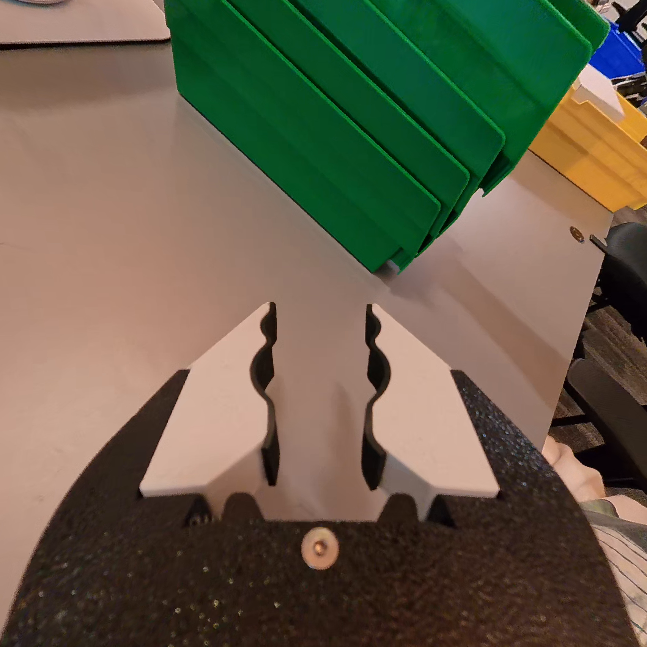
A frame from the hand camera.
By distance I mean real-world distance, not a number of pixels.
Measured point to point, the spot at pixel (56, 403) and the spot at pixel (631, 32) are 130.3 inches apart.
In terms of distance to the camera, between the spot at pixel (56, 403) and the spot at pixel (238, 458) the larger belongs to the spot at pixel (56, 403).
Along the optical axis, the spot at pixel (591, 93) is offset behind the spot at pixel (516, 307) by 6.4 inches.
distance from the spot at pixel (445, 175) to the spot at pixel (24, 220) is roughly 11.2 inches
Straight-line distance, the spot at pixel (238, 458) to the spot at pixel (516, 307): 16.2 inches.
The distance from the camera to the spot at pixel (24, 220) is 8.2 inches.
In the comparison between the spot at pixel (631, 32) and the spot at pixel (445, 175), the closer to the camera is the spot at pixel (445, 175).
